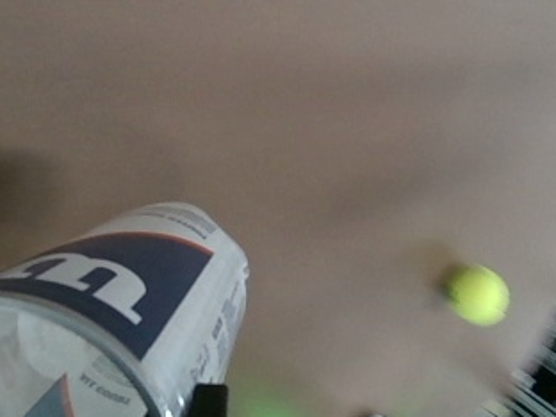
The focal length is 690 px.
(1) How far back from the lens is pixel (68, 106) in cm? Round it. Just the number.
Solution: 34
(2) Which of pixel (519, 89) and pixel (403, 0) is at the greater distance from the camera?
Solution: pixel (519, 89)
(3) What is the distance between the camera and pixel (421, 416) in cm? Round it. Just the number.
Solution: 110
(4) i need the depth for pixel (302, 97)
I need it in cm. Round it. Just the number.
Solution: 48
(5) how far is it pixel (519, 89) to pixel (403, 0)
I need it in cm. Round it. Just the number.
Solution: 28
